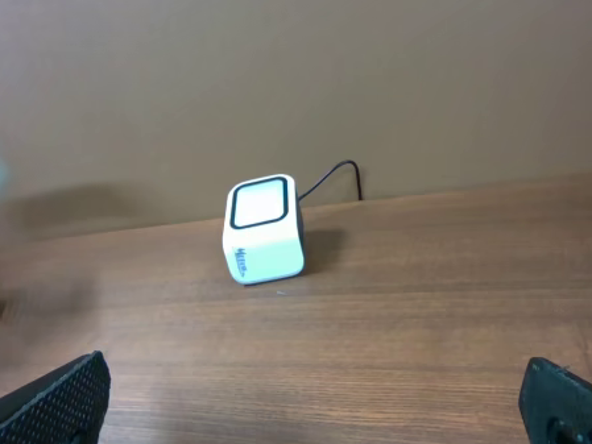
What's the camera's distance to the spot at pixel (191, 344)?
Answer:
Estimated at 0.435 metres.
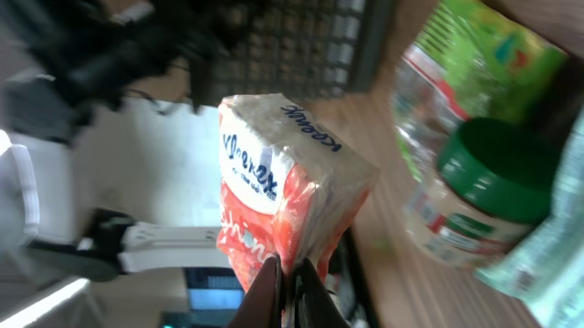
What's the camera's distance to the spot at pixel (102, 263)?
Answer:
Estimated at 0.408 metres.
